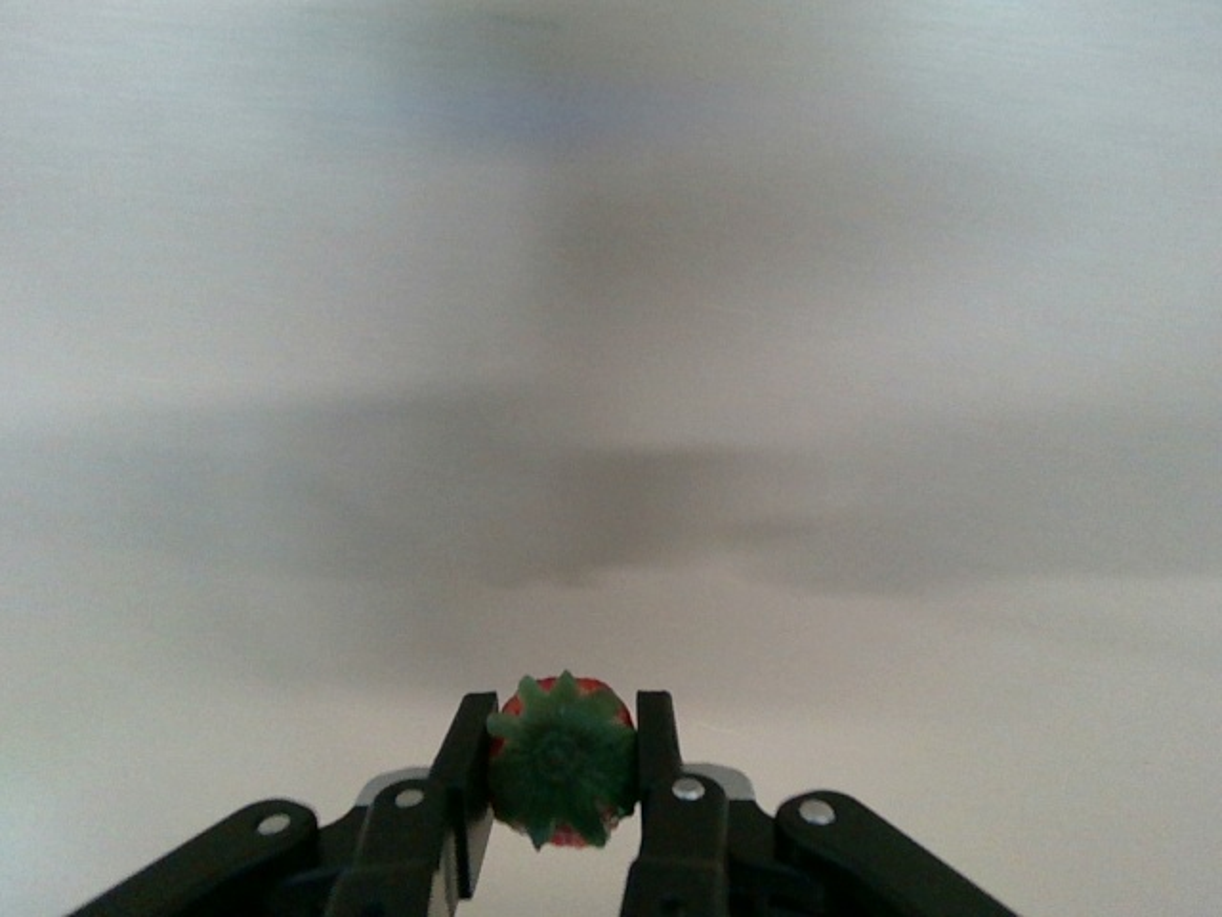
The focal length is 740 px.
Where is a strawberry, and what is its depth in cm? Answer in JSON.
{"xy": [562, 759], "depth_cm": 13.7}
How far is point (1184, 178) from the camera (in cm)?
14.6
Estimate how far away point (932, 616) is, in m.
0.21
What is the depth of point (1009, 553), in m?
0.20
